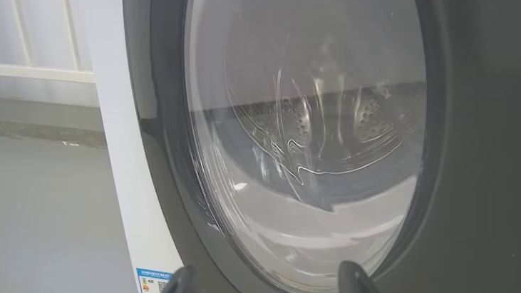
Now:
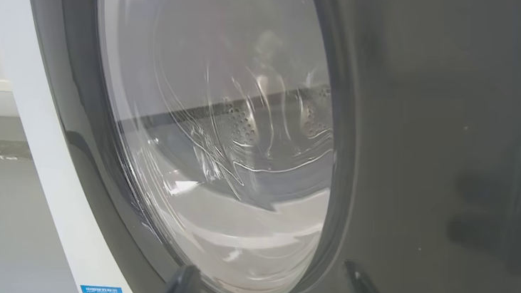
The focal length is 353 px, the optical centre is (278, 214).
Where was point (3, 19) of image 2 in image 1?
[94, 18]
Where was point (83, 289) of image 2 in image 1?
[138, 271]
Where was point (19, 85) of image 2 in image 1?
[102, 78]
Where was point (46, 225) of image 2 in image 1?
[103, 209]
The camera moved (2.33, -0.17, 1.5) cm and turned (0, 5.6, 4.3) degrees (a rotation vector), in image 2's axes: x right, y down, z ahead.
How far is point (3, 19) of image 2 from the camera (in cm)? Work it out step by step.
Match in image 1: (94, 18)
Lens distortion: too large to triangulate
Depth ≈ 34.3 cm
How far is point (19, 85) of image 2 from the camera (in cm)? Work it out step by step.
Match in image 1: (102, 78)
Lens distortion: too large to triangulate
Depth ≈ 38.2 cm
